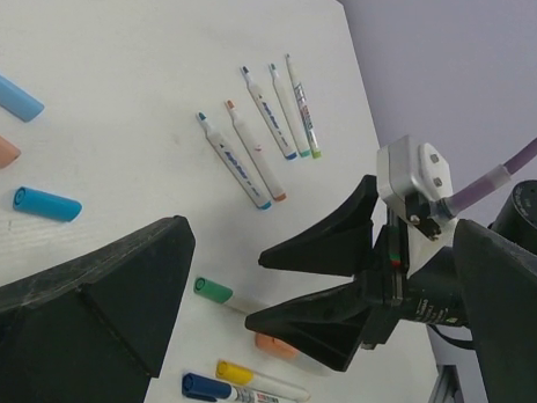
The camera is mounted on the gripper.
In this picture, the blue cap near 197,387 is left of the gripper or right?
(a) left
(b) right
a
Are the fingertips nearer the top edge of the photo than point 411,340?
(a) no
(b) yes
b
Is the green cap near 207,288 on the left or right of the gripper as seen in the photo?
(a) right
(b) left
b
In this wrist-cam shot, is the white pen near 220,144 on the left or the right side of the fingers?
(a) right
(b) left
b
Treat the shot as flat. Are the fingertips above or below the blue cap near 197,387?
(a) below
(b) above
b
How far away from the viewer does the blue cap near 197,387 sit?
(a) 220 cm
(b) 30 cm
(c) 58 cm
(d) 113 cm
b
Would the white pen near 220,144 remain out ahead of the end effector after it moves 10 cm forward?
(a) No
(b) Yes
b
